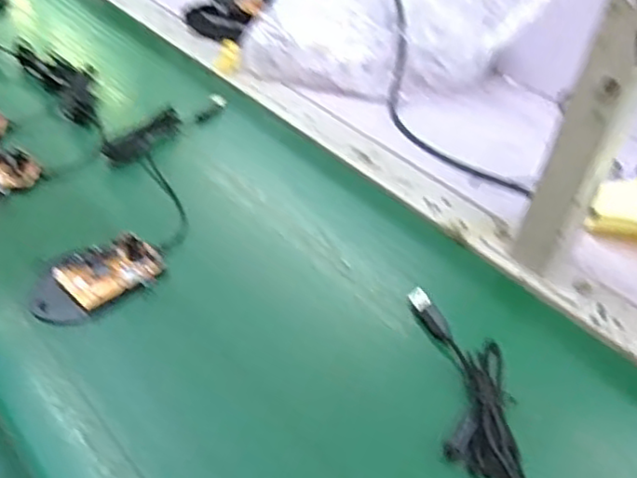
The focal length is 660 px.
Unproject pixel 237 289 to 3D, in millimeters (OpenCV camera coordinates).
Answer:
(-65, 41, 521)

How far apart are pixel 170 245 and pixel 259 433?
0.192m

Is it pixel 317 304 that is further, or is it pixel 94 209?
pixel 94 209

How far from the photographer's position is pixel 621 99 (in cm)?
46.9

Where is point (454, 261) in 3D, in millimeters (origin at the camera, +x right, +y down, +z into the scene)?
(115, 21, 579)

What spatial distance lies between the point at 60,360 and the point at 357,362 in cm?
21.5

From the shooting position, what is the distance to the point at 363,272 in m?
0.557

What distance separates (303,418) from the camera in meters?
0.449

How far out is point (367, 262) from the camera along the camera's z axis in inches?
22.36

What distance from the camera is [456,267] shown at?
0.575 m

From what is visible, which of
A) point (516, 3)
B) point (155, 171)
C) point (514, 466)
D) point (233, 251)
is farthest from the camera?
point (516, 3)

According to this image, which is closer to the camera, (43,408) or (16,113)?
(43,408)

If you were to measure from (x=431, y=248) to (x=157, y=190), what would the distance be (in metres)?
0.257

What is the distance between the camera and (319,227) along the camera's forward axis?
59.5 cm

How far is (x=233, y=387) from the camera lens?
458 millimetres

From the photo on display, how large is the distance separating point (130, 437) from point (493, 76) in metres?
0.607

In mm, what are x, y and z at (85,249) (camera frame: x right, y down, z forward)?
(-191, 9, 525)

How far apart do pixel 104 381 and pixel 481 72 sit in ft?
1.888

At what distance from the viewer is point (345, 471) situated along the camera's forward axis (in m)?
0.422

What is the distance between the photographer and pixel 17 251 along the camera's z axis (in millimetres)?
529

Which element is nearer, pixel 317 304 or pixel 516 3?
pixel 317 304

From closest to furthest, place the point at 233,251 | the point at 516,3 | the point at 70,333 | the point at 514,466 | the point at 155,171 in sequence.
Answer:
1. the point at 514,466
2. the point at 70,333
3. the point at 233,251
4. the point at 155,171
5. the point at 516,3

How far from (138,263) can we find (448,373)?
0.839 ft
